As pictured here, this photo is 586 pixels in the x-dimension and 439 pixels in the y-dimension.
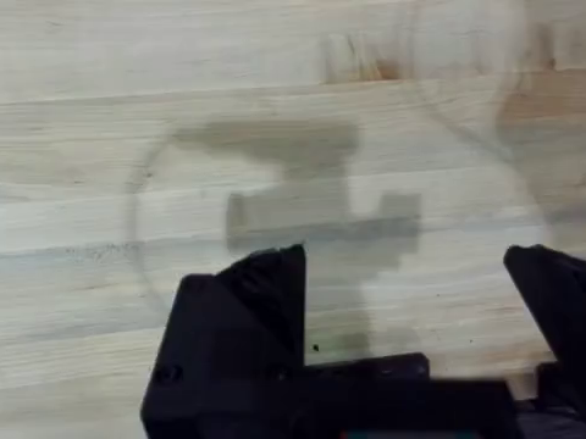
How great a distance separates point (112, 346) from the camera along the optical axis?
1.486 ft

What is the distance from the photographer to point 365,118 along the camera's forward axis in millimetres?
443

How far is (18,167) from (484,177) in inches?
18.03

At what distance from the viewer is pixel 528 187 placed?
18.22 inches

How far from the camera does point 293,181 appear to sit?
44.5 cm

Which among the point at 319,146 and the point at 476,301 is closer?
the point at 319,146

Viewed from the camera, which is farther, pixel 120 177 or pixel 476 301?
pixel 476 301

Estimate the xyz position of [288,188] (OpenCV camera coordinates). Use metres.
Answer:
(-0.004, -0.031, 0.446)

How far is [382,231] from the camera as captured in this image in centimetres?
45.8

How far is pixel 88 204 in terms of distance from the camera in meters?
0.435

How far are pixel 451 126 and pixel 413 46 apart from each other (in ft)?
0.286

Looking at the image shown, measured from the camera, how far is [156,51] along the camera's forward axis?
42.2 centimetres

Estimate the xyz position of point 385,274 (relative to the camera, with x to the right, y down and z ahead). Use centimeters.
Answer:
(9.7, 5.8, 46.4)

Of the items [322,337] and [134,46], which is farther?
[322,337]

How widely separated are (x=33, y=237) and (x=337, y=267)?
29.9 cm

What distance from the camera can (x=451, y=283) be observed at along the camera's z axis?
470mm

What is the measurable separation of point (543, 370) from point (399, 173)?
0.276m

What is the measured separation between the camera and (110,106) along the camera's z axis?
425mm

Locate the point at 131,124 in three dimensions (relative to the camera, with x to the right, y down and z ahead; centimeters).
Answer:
(-15.3, -9.0, 42.8)

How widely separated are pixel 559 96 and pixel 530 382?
0.312 m

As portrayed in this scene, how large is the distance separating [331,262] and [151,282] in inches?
7.16
